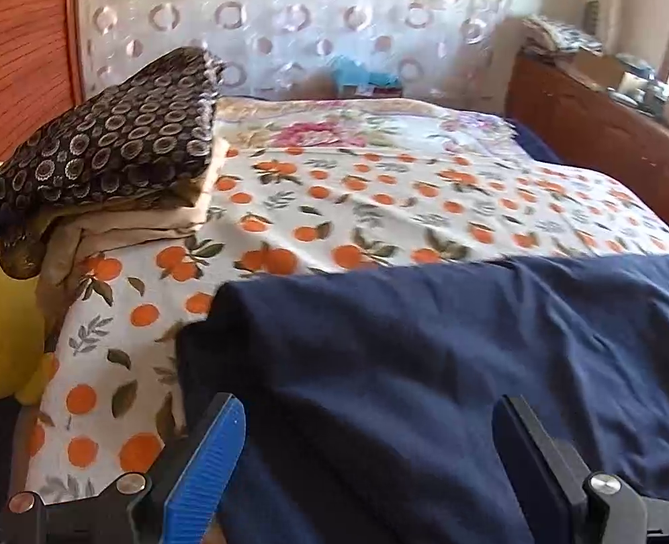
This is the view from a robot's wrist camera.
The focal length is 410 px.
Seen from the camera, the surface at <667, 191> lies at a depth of 114.8 cm.
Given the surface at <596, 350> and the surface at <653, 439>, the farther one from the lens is the surface at <596, 350>.
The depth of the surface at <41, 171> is 22.5 cm.
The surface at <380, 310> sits 23.3 cm from the camera.
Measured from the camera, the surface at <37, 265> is 28.6 cm away.
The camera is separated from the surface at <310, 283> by 23.7 cm.
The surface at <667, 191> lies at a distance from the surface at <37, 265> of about 172.7 cm.
